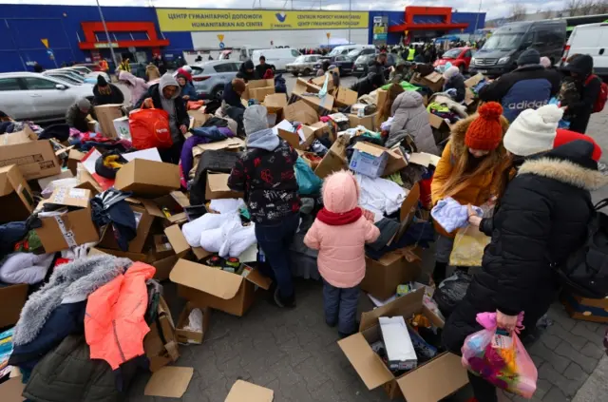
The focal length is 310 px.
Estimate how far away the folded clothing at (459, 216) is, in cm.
228.3
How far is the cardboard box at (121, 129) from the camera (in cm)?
478.9
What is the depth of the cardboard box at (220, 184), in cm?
319.9
